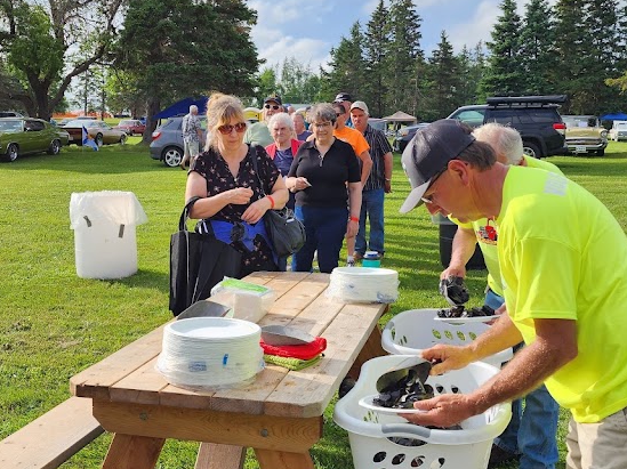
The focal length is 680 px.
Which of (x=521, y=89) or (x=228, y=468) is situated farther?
(x=521, y=89)

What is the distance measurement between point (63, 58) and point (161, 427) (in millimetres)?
31624

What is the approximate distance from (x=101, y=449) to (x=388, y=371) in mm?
2005

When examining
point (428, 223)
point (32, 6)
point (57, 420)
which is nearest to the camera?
point (57, 420)

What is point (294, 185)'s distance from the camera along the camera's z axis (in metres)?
5.49

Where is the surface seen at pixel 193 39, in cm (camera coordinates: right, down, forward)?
(-572, -924, 3225)

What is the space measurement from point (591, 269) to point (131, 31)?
3172 cm

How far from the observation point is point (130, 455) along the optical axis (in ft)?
7.59

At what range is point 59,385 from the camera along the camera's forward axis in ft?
14.6

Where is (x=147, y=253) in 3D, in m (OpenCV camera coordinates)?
(-2.09, 0.25, 8.43)

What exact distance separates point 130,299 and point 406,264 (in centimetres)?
322

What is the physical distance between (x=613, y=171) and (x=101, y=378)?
20.0 meters

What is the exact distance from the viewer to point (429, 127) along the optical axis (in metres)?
2.01

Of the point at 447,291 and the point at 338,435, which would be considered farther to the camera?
the point at 338,435

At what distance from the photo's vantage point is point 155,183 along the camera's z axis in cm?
1643

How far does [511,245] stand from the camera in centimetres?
183

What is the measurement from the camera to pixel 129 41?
31240 mm

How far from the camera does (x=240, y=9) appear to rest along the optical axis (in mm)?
33883

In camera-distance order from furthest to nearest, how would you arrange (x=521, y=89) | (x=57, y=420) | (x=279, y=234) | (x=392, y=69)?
(x=392, y=69), (x=521, y=89), (x=279, y=234), (x=57, y=420)

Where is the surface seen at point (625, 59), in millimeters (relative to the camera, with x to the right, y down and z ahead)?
(24425, -13663, 54797)

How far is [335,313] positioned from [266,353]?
830 millimetres

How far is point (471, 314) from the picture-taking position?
135 inches

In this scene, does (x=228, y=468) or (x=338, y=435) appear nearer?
(x=228, y=468)
